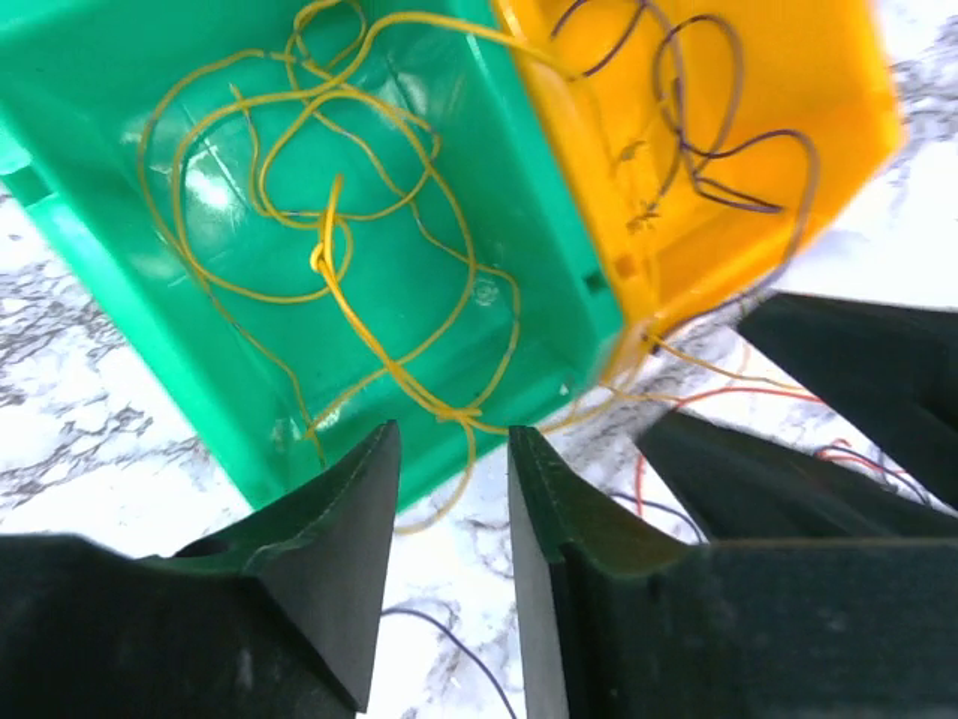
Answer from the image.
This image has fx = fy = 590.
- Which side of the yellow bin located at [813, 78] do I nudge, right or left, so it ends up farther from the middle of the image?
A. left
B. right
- A. left
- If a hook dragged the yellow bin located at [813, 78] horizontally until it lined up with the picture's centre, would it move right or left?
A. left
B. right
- A. left
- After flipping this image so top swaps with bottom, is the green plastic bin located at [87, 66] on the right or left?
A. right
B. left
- B. left
